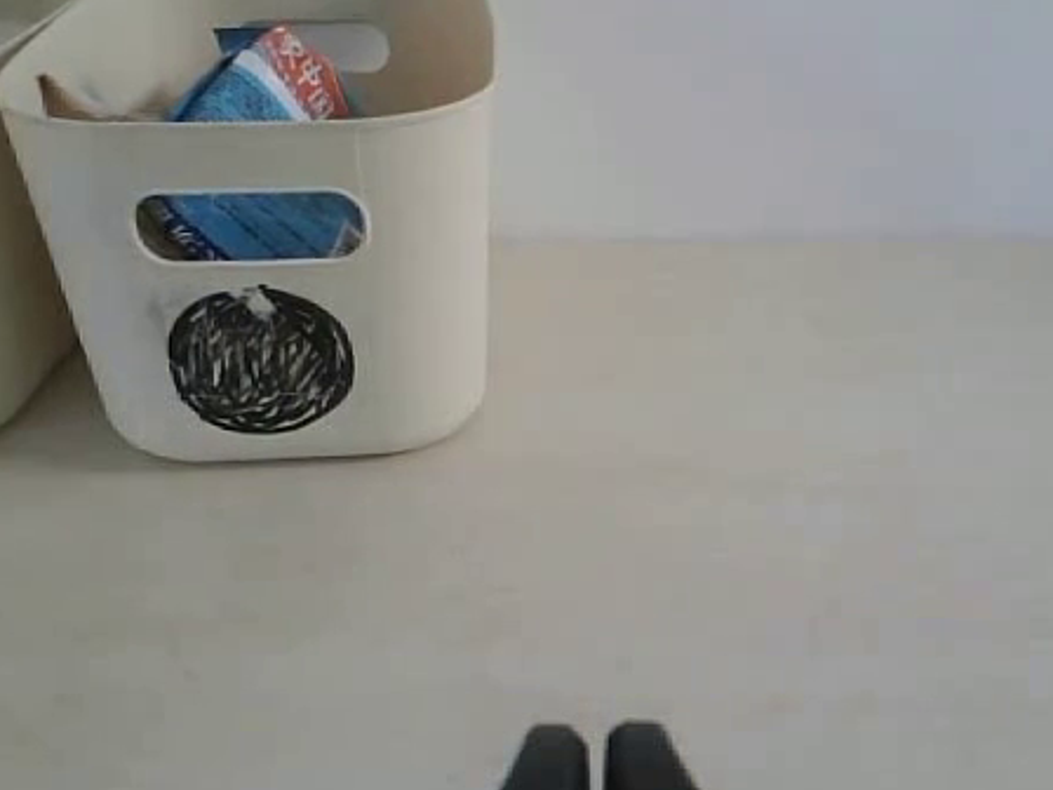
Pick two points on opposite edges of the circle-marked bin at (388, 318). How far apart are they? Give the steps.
Physical size ≈ 15.7 cm
Edges: (41, 219), (487, 219)
Size in the image = 487 − 41 = 446 px
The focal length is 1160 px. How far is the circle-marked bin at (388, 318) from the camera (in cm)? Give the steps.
Depth = focal length × physical size / size in the image = 1160 × 15.7 / 446 = 40.8 cm
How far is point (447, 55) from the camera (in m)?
0.560
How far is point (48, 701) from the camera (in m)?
0.364
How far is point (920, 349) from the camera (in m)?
0.566
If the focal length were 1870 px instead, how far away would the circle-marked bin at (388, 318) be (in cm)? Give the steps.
Depth = focal length × physical size / size in the image = 1870 × 15.7 / 446 = 65.8 cm
